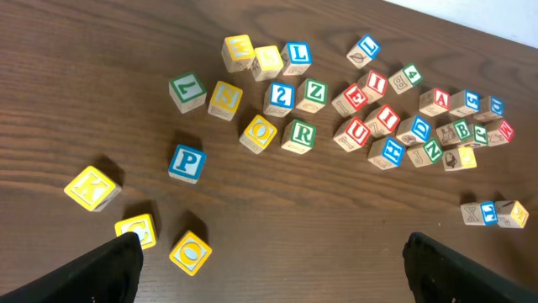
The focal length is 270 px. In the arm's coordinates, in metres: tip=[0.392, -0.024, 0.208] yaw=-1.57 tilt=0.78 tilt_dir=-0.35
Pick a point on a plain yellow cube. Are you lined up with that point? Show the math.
Plain yellow cube: at (139, 224)
Where the gripper would land if it went straight down: (203, 233)
Gap right in the image ≈ -0.062 m
Gap up in the image ≈ 0.008 m
Image right, in the arm's axes = (cos(yaw), sin(yaw)) = (cos(-1.57), sin(-1.57)) = (0.001, -1.000)
Image up, in the arm's axes = (-sin(yaw), cos(yaw)) = (1.000, 0.001)
Move = gap right × image right + gap up × image up = -0.062 × (0.001, -1.000) + 0.008 × (1.000, 0.001) = (0.008, 0.062) m
Target = tip + move = (0.392, -0.024) + (0.008, 0.062) = (0.400, 0.038) m
Length of the move = √(0.008² + 0.062²) = 0.063 m
Lined up (within 0.02 m)? 0.063 ≥ 0.02, so no
